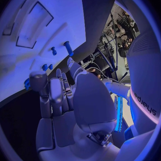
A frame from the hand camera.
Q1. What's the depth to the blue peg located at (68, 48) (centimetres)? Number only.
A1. 14.6

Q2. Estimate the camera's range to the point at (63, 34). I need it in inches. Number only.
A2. 4.5

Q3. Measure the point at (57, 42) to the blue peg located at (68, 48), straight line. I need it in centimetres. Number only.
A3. 3.9

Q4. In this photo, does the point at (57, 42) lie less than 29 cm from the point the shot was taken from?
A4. yep

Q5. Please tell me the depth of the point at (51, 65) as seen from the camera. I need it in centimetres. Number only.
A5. 20.3

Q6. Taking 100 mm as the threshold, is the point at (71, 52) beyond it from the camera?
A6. yep

